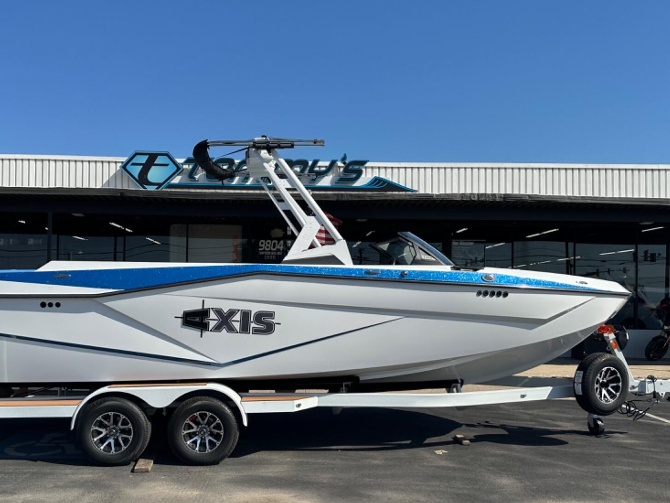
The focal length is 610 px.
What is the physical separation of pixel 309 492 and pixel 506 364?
2790 mm

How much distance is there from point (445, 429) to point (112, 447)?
3.89 metres

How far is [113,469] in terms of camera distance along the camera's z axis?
5524 millimetres

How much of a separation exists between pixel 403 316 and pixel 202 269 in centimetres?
204

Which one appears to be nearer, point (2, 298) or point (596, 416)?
point (2, 298)

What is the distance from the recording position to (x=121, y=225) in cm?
1459

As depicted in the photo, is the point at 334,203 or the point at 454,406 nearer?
the point at 454,406

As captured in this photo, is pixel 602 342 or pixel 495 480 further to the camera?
pixel 602 342

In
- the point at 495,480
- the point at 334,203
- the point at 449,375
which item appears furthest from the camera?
the point at 334,203

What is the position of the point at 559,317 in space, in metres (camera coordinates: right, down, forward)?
(2.30, 0.68, 6.40)

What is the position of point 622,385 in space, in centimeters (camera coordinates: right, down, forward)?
(312, 146, 679)

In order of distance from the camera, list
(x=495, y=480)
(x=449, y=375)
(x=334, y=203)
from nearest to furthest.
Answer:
(x=495, y=480)
(x=449, y=375)
(x=334, y=203)

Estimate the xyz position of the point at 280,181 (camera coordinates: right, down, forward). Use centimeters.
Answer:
(-63, -80, 696)

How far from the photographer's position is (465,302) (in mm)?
6133

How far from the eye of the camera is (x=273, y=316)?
5906 mm

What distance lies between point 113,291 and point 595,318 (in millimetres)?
4943

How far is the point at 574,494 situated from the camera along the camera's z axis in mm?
5113

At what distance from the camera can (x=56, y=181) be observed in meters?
14.2

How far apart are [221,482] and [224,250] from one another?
1014 cm

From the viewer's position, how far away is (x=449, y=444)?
6718 mm

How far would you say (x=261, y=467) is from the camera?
5.68 m

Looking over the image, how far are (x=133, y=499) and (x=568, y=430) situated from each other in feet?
17.3

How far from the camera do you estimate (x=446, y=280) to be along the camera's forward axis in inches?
239
